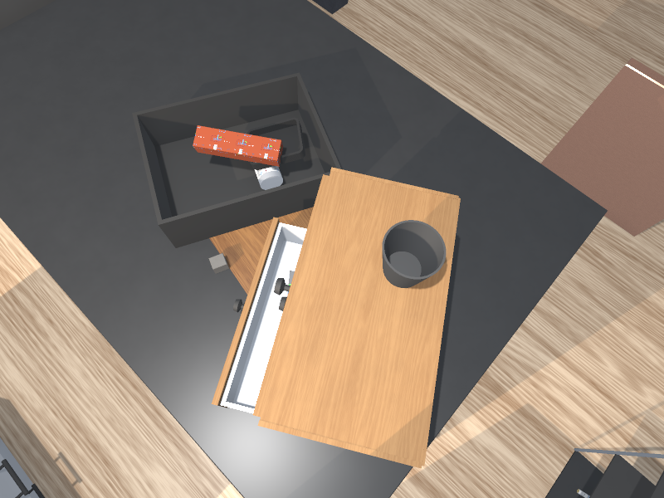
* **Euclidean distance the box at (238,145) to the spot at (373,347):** 0.567m
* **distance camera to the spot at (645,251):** 1.853m
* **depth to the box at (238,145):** 0.933m
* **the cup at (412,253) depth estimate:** 0.639m
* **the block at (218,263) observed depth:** 0.926m
